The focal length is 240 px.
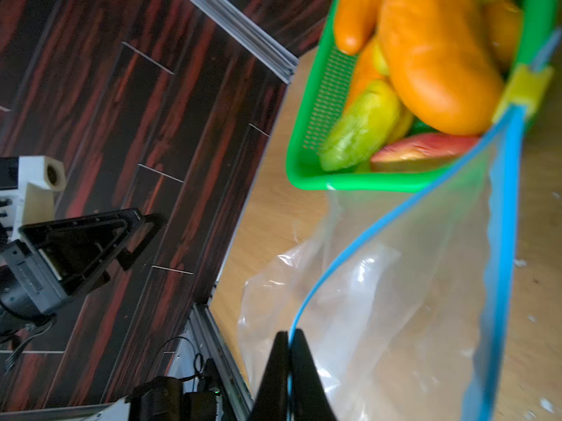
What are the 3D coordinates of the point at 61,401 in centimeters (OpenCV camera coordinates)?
(-54.9, 44.5, 59.8)

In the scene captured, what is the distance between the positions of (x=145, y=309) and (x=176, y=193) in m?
0.315

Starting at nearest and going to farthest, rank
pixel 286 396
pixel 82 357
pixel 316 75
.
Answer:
pixel 286 396 < pixel 316 75 < pixel 82 357

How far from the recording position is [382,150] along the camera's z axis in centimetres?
26.7

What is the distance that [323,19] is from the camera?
0.545m

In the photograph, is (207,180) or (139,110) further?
(207,180)

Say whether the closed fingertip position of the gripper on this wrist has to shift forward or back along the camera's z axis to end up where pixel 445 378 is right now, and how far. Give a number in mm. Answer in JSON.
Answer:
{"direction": "forward", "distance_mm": 111}

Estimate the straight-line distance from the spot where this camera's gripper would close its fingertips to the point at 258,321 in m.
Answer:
0.385

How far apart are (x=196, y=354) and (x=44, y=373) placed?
14.71 inches

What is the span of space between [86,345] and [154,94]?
616 mm

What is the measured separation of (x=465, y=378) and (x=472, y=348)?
0.077 feet

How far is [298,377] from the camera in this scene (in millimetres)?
70

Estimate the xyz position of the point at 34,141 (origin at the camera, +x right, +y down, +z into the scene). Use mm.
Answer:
(-515, -134, 497)

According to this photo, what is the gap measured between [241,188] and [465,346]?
63.6cm

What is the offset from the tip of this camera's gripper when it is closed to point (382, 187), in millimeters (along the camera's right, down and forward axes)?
(90, -69, 118)

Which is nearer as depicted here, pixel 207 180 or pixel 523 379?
pixel 523 379

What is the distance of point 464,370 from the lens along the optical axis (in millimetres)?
199

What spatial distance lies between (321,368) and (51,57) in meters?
0.735

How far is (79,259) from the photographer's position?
195mm

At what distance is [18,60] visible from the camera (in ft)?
1.528

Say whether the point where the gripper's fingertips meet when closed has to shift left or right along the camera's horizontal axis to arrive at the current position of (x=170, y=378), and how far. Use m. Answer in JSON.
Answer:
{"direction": "left", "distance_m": 0.191}

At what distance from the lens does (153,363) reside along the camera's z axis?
69.9 centimetres

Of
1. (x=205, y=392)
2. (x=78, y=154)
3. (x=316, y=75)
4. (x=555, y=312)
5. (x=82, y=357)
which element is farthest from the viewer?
(x=82, y=357)

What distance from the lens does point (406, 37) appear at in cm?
19.7

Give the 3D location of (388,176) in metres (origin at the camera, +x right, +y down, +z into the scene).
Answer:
(0.095, -0.028, 0.208)

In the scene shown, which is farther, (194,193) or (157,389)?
(194,193)

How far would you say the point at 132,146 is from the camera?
584 millimetres
